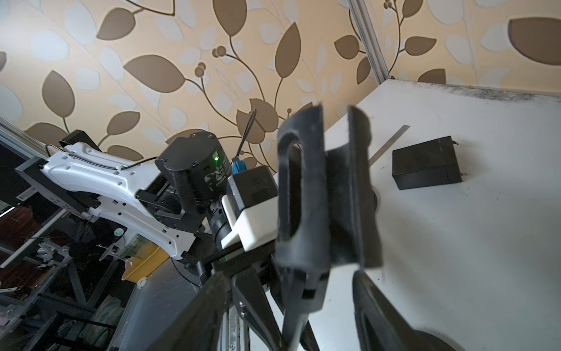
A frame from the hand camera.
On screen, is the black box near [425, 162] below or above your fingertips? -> Above
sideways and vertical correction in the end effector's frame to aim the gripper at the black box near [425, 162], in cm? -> 25.0 cm right, 5.7 cm down
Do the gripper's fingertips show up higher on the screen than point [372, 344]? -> Yes
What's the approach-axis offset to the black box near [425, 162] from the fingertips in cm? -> About 26.4 cm
